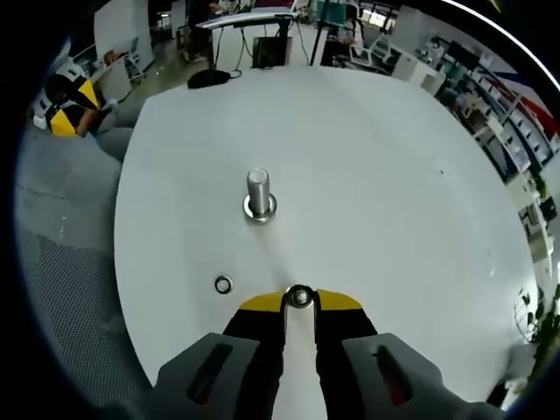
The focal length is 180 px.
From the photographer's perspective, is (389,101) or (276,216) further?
(389,101)

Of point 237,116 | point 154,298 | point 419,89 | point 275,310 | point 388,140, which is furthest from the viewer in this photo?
point 419,89

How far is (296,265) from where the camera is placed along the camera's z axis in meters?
0.186

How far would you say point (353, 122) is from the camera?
32.0cm

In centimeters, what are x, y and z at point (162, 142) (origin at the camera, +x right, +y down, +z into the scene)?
(-22.6, -11.8, 24.8)

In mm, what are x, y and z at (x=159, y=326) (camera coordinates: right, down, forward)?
(-144, 127, 131)

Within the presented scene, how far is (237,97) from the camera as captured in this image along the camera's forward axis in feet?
1.057

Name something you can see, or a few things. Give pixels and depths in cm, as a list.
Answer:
- washer [300,297]: 11.9 cm
- threaded stud [259,194]: 16.4 cm

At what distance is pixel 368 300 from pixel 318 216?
0.115 metres

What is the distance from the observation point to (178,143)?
0.248 metres

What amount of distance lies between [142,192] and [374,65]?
365.6cm

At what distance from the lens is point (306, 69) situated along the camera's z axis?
44.1 centimetres

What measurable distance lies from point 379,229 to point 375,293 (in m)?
0.081

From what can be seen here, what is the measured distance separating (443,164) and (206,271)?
49.4cm

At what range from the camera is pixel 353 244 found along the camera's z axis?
204 millimetres

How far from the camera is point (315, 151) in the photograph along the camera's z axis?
0.265 m

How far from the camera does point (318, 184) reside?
0.780 ft

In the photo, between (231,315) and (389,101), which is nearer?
(231,315)
